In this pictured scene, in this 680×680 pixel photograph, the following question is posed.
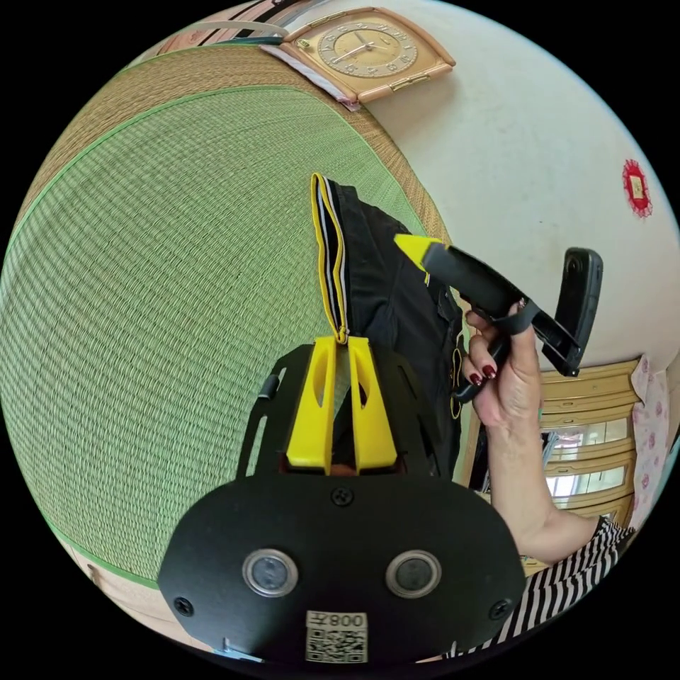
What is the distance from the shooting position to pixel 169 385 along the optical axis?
0.268ft

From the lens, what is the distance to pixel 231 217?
111 mm

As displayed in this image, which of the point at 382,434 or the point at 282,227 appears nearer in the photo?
the point at 382,434

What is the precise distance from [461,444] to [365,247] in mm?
677

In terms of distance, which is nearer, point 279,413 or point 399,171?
point 279,413

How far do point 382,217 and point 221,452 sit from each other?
0.334 meters

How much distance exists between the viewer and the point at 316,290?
166mm

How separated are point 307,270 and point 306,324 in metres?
0.047

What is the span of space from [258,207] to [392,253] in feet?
0.651

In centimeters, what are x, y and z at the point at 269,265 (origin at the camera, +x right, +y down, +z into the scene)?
(-5.5, -5.9, 13.4)

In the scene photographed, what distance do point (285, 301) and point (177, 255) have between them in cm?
8.2

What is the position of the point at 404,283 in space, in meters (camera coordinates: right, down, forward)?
(0.092, -0.096, 0.290)

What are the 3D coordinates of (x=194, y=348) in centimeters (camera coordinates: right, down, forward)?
(-8.6, 0.1, 9.5)

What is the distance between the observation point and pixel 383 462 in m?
0.061

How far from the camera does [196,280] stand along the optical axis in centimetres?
9.6

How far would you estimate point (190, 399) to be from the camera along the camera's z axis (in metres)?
0.090

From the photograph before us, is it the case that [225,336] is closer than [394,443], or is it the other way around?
[394,443]

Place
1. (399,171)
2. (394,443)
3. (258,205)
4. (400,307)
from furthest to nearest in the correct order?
1. (399,171)
2. (400,307)
3. (258,205)
4. (394,443)

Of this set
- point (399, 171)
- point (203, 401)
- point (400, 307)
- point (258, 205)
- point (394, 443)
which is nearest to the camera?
point (394, 443)

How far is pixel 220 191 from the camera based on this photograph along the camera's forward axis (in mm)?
102

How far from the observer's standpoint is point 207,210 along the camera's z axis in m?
0.098

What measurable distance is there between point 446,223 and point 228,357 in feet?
2.586

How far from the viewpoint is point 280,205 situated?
0.463 feet
